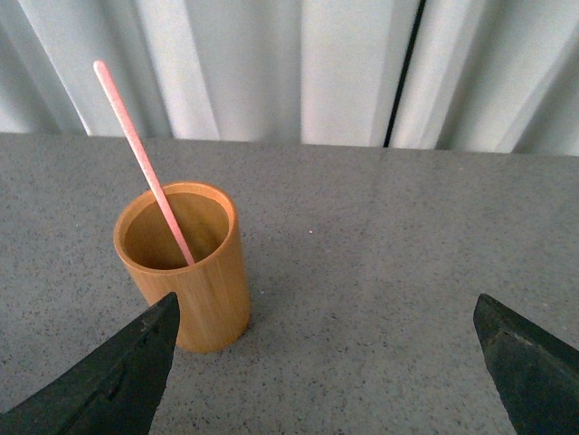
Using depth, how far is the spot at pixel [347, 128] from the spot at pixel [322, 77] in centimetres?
It comes to 8.2 centimetres.
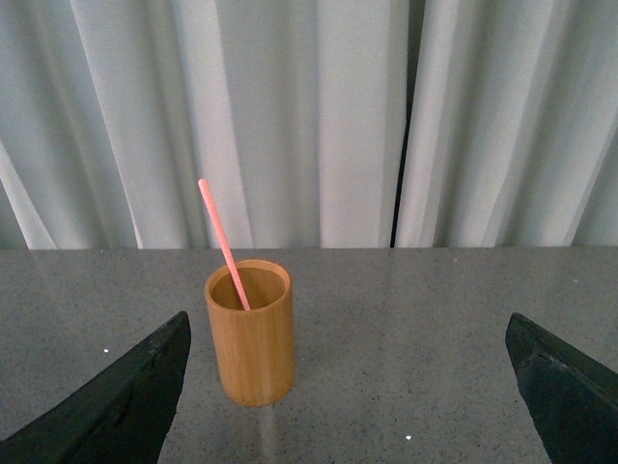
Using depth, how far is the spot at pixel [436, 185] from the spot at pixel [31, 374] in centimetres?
It comes to 58.8 centimetres.
